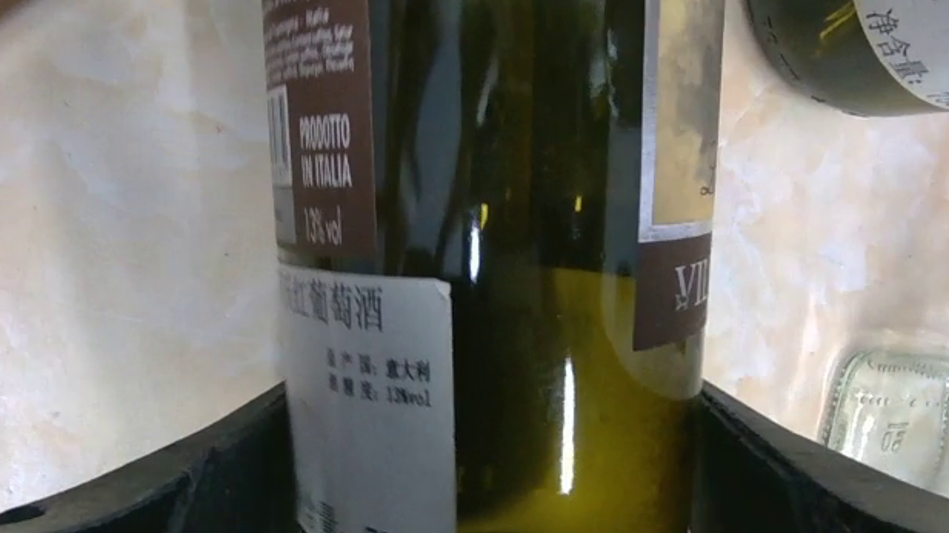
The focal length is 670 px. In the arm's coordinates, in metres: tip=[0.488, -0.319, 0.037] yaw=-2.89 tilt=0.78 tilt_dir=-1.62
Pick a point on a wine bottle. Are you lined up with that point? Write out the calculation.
Wine bottle: at (494, 71)
Where the gripper would land if lowered vertically: (493, 389)
Gap right in the picture ≈ -0.017 m
Gap up in the picture ≈ 0.056 m
Picture right, in the arm's axes = (cos(yaw), sin(yaw)) = (cos(-2.89), sin(-2.89)) = (-0.969, -0.249)
Picture up, in the arm's axes = (-sin(yaw), cos(yaw)) = (0.249, -0.969)
Move = gap right * picture right + gap up * picture up = -0.017 * (-0.969, -0.249) + 0.056 * (0.249, -0.969) = (0.030, -0.050) m
Target = tip + move = (0.488, -0.319) + (0.030, -0.050) = (0.518, -0.369) m
Length of the move = sqrt(0.030^2 + (-0.050)^2) = 0.058 m
Lined up (within 0.02 m)? 0.058 >= 0.02, so no
